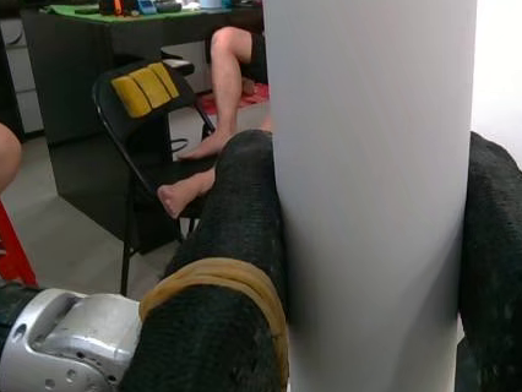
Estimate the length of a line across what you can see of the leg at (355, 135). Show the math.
Real size: about 2.8 cm
Endpoints: (275, 135), (468, 135)
Size in the image = 468 - 275 = 193 px
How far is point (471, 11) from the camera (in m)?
0.068
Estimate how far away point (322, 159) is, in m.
0.067
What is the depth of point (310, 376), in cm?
8.2
